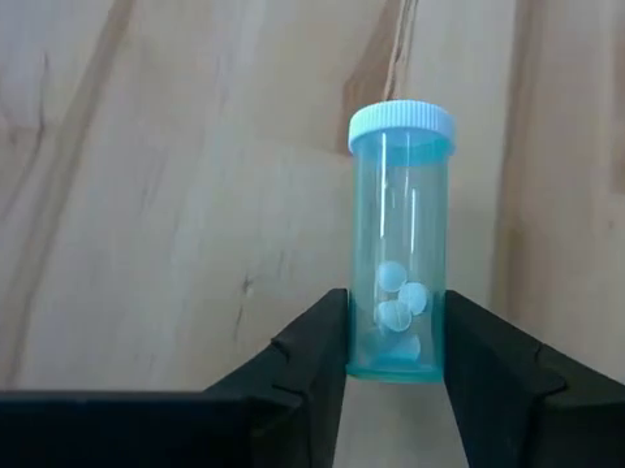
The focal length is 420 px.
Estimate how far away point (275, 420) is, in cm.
4.3
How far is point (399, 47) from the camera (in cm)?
14.2
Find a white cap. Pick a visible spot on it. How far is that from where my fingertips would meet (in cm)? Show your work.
Where the fingertips would meet: pixel (399, 311), depth ≈ 11.0 cm
White cap: pixel (391, 115), depth ≈ 9.5 cm
Ahead = object depth - fingertip depth = 9.5 - 11.0 = -1.5 cm
Right of the fingertips ≈ -0.3 cm
Down from the fingertips ≈ -4.7 cm
Total distance = sqrt(ahead^2 + right^2 + down^2) = sqrt((-1.5)^2 + (-0.3)^2 + (-4.7)^2) = 4.9 cm
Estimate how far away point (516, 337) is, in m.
0.077
